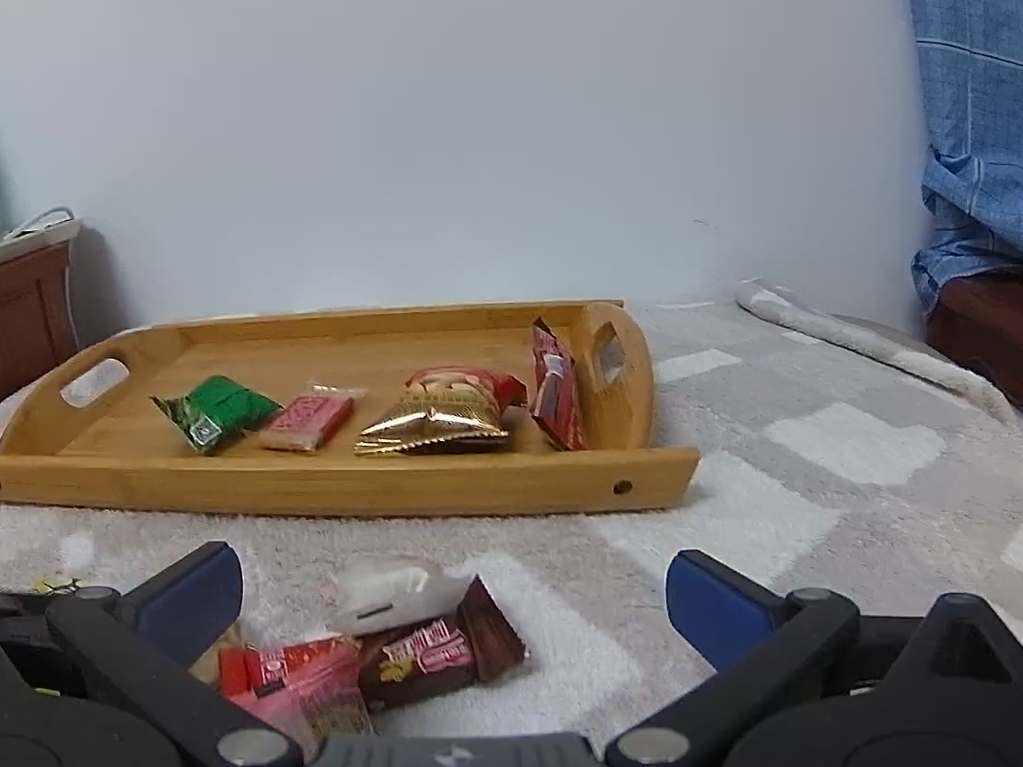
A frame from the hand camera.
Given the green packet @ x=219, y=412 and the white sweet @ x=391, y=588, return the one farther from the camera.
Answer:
the green packet
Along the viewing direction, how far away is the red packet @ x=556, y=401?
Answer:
30.9 cm
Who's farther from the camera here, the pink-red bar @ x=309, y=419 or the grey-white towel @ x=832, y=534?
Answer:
the pink-red bar
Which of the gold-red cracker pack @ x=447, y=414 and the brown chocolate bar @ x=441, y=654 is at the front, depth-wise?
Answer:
the brown chocolate bar
